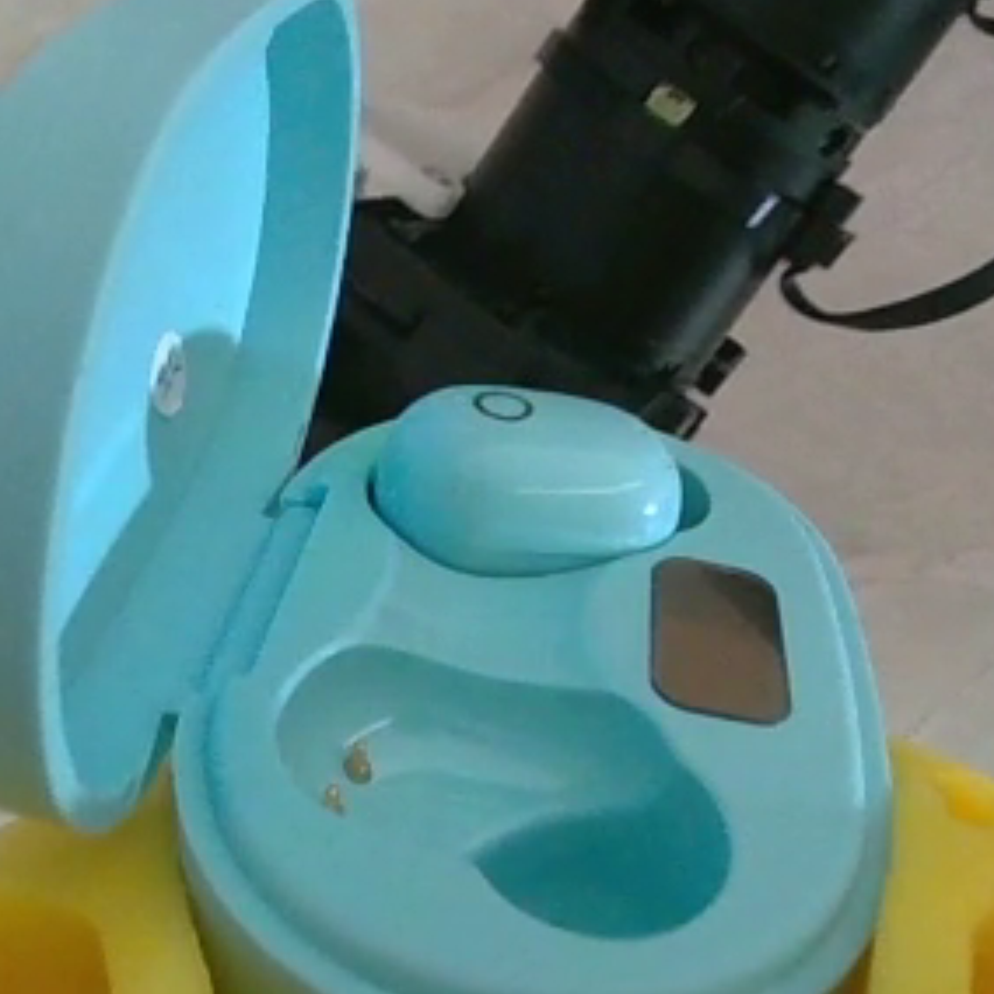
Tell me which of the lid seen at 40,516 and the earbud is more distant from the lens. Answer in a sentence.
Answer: The earbud is deeper.
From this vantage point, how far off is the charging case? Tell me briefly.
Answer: Maybe 75 mm.
